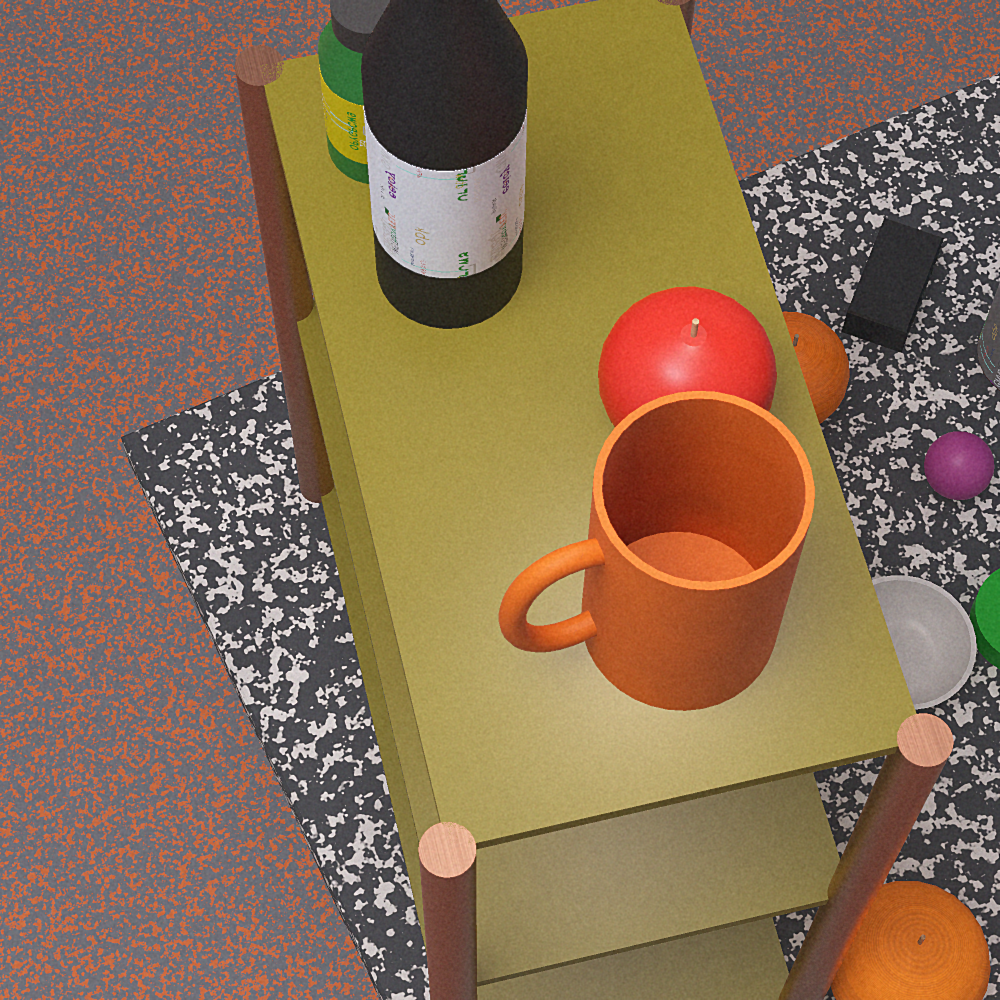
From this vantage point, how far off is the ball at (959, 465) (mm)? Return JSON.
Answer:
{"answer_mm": 1373}
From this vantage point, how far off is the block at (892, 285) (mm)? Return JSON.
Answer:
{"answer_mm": 1437}
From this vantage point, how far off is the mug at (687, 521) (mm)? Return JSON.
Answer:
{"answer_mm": 928}
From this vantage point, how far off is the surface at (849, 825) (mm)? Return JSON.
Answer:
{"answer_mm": 1320}
